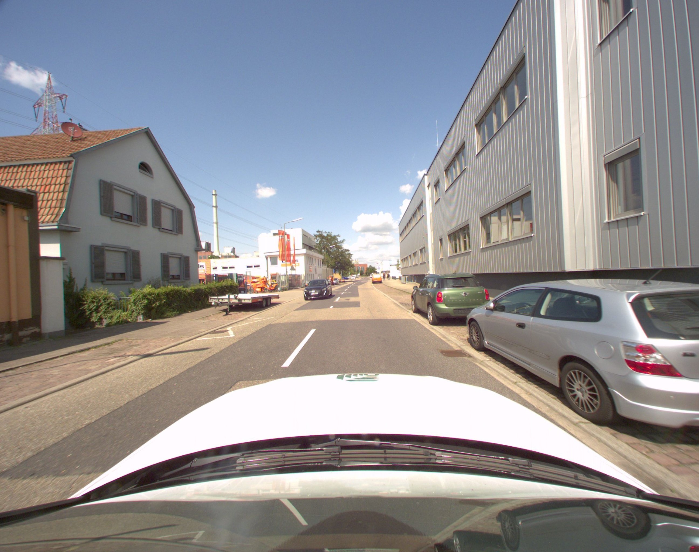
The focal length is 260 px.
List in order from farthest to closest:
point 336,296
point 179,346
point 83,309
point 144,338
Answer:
point 336,296 > point 83,309 > point 144,338 > point 179,346

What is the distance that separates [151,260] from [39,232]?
26.8 ft

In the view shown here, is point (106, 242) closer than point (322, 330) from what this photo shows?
No

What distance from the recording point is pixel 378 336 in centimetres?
648

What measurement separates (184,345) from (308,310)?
6002 millimetres

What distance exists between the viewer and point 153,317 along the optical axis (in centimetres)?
1121

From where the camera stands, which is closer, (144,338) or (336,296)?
(144,338)

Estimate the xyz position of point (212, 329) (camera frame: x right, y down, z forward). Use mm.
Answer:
(-4781, 1816, 8803)

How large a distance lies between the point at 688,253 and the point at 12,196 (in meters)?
15.9

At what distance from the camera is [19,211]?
7043 mm

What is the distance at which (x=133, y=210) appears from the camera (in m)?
14.1

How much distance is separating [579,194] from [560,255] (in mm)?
1833

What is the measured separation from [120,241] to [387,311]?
1370cm

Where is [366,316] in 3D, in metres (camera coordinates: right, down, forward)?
(0.44, 1.56, 9.80)

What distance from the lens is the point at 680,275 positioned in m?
5.71

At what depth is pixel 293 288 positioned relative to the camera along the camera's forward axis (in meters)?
36.9

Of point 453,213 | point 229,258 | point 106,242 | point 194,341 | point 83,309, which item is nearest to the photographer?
point 194,341

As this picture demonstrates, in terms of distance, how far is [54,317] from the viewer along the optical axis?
7.63m

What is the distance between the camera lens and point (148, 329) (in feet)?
28.8

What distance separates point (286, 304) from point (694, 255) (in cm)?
1606

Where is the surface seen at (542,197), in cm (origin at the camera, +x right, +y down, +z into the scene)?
(621, -250, 863)

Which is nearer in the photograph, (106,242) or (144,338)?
(144,338)

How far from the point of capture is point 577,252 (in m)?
7.77
